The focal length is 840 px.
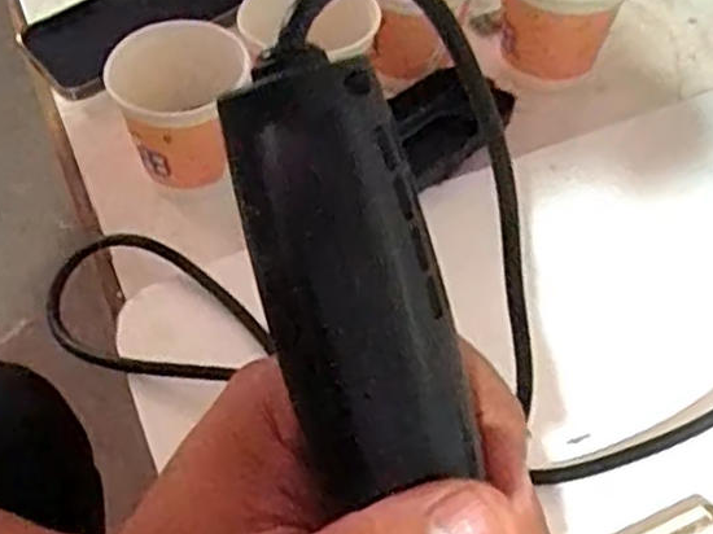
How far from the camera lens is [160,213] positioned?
443mm

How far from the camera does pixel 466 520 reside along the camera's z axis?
0.163 m

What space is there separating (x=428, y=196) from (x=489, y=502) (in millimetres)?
275

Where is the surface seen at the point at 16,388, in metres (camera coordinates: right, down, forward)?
(-0.176, 0.062, 0.423)

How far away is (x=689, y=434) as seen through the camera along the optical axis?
13.83 inches

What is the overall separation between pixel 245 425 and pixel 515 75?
0.332 metres

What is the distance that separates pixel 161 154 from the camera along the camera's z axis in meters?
0.402

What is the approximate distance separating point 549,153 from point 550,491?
0.180 meters

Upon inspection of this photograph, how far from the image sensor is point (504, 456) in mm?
196

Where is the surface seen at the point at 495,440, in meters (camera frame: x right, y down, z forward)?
(0.030, 0.038, 0.195)

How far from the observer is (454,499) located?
0.541 feet

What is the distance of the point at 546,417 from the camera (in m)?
0.362

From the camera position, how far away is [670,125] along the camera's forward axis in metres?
0.464

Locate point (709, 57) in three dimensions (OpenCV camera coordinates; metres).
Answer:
(0.209, -0.127, 0.516)

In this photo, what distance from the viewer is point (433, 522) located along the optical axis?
0.164m
